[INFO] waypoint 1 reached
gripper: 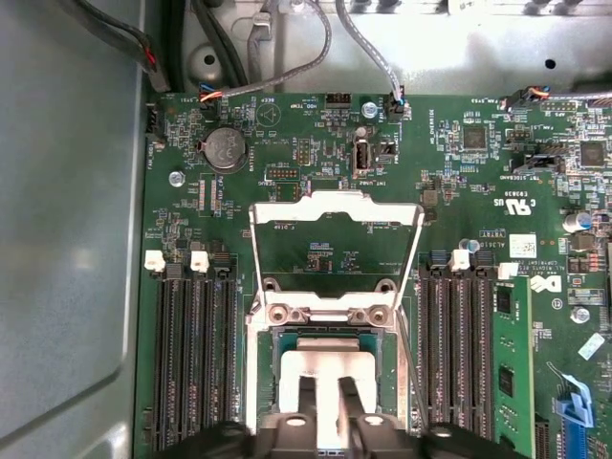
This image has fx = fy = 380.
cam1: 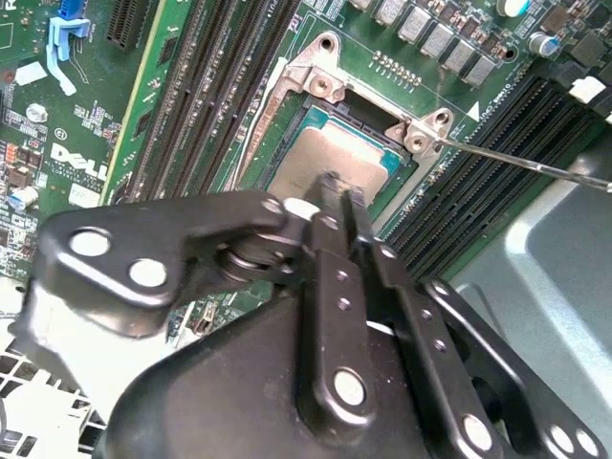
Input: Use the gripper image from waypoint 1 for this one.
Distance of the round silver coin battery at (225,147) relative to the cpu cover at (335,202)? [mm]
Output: 79 mm
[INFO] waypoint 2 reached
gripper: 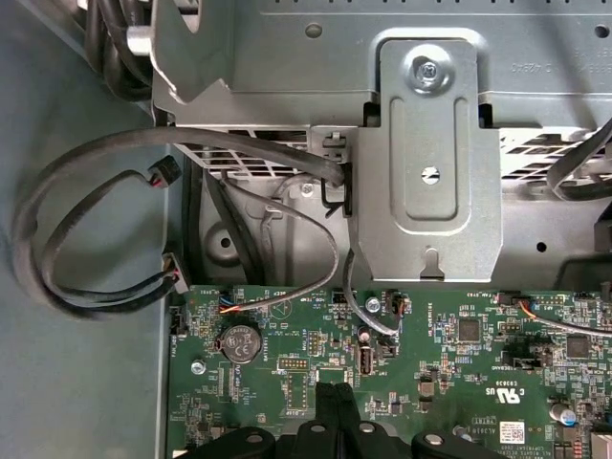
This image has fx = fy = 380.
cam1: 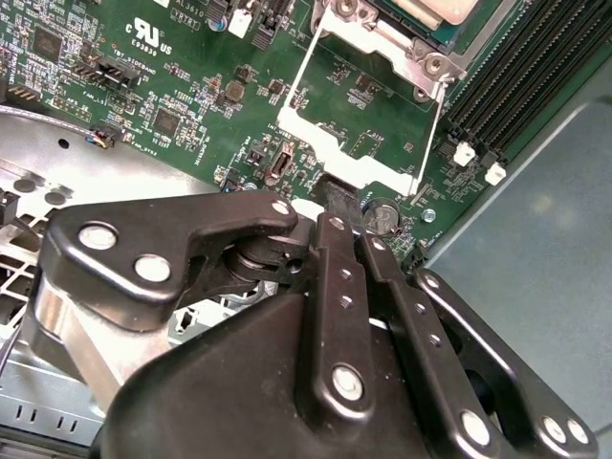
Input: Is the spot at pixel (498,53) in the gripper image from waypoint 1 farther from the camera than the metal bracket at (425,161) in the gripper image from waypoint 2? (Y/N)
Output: Y
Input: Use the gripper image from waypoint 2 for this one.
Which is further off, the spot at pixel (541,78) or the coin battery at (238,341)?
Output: the coin battery at (238,341)
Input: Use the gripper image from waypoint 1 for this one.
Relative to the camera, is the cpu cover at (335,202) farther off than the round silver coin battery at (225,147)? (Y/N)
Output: N
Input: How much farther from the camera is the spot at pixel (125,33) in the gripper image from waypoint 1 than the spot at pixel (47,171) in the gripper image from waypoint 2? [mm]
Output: 53 mm
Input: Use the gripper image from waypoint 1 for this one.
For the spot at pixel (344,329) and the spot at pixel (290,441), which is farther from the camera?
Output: the spot at pixel (344,329)
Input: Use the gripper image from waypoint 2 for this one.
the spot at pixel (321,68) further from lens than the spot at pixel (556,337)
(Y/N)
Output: N
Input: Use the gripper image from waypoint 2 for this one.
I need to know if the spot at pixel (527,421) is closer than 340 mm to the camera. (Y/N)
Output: Y
